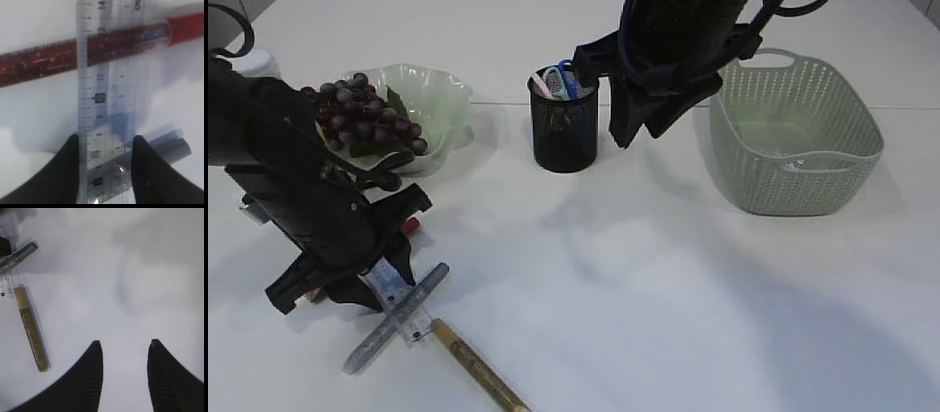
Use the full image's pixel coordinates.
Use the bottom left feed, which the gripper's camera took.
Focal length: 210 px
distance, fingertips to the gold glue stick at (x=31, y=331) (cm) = 23.1
